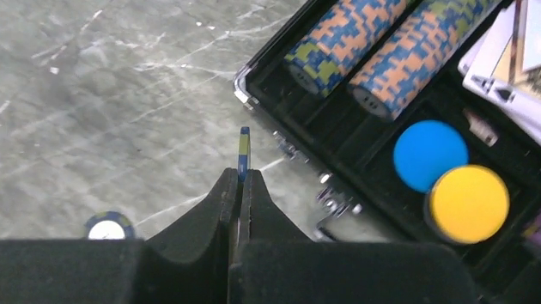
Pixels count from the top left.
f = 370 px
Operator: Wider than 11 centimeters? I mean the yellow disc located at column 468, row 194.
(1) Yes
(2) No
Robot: 2
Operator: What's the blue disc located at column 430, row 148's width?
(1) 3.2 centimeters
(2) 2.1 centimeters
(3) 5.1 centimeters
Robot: 3
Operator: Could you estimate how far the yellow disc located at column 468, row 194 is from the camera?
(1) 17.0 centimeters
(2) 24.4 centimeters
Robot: 2
